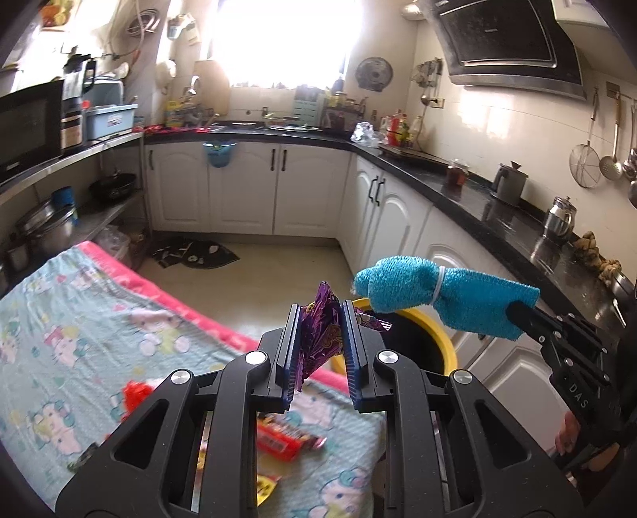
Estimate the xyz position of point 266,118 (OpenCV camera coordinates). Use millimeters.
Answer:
(-354, -925, 1484)

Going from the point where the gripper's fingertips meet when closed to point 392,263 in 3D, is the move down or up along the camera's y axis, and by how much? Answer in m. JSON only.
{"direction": "up", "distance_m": 0.026}

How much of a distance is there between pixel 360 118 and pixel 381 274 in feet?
5.785

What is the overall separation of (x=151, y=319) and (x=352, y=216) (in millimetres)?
1168

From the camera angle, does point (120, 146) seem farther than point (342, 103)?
No

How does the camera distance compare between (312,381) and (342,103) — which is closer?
(312,381)

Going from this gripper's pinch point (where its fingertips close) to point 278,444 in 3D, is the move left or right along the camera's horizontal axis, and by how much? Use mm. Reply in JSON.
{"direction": "left", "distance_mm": 41}

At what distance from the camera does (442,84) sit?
3.940 ft

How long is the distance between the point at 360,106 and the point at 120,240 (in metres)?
1.795

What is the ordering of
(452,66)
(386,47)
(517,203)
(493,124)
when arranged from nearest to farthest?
(517,203)
(493,124)
(452,66)
(386,47)

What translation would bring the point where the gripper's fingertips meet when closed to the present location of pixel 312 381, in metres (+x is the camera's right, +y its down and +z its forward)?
(-0.007, 0.134, 0.162)

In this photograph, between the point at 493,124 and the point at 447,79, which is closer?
the point at 493,124

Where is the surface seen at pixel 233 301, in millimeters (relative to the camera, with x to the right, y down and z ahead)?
(-419, 238, 1158)

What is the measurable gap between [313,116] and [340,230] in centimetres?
90.2

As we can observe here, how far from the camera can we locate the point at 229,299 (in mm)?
1170

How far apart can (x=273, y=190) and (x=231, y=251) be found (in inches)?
18.57

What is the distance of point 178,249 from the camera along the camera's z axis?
137.8 centimetres

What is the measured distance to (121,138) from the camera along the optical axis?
835mm

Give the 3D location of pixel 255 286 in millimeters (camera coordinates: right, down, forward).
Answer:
(-333, 177, 1281)

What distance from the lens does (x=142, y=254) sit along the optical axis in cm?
121.8

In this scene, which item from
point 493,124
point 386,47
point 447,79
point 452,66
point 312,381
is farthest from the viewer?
point 386,47

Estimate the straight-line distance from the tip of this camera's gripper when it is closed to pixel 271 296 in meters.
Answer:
1.152

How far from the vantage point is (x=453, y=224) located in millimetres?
559

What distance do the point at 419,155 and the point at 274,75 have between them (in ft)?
4.360

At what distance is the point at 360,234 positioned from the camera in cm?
124.4

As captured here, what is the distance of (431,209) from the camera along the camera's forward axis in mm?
658

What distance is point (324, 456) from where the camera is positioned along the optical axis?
0.210 meters
